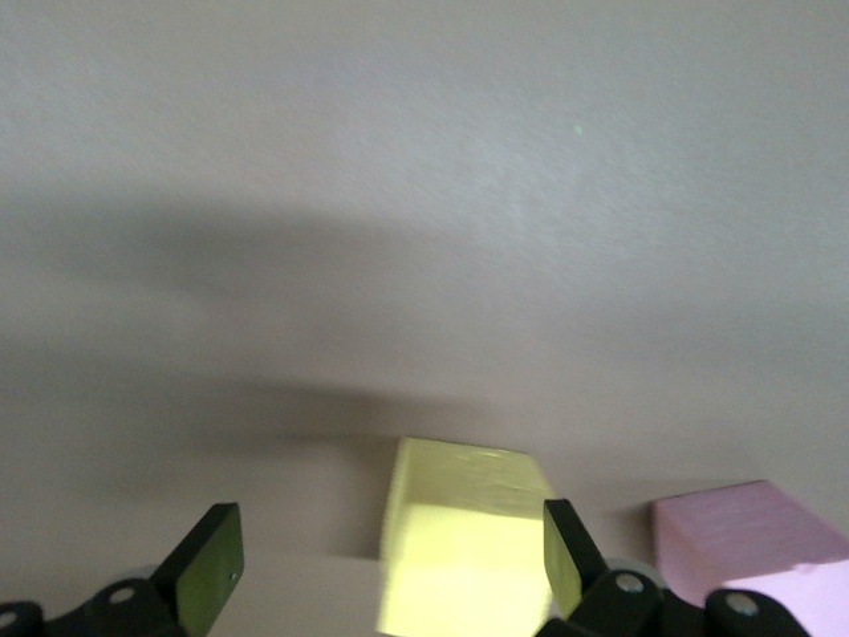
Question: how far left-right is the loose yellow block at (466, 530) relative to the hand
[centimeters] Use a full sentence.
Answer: The TCP must translate sideways to align with the loose yellow block at (466, 530), by 2.5 cm right.

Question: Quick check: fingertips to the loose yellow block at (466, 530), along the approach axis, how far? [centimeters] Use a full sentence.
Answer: Counting only the direction the gripper points, the loose yellow block at (466, 530) is ahead of the jaw tips by 1.9 cm.

